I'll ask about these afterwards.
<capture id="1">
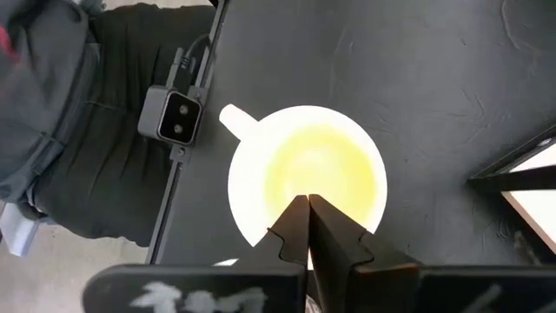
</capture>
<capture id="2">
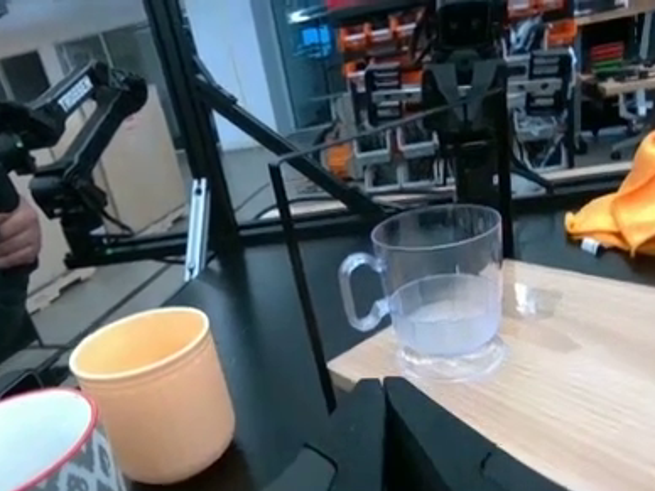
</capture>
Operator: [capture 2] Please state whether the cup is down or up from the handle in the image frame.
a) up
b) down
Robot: b
